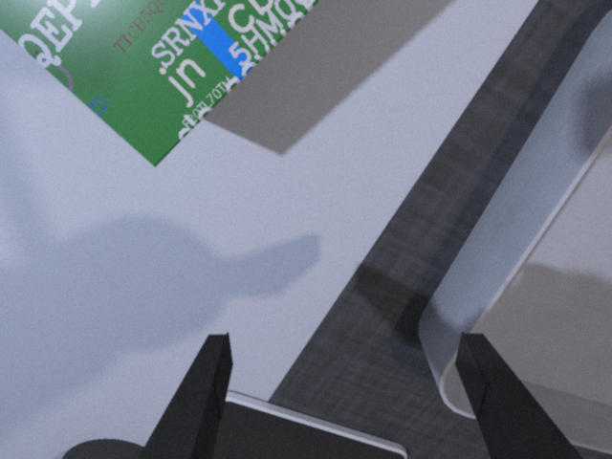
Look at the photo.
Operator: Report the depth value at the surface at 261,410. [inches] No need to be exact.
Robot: 12 inches
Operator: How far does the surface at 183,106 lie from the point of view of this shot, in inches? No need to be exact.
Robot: 5 inches
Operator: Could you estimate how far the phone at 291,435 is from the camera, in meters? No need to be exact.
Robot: 0.31 meters
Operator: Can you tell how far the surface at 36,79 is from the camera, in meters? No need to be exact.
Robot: 0.21 meters
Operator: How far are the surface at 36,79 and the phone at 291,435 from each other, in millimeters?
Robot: 278 millimeters
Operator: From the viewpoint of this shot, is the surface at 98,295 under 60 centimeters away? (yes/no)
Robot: yes
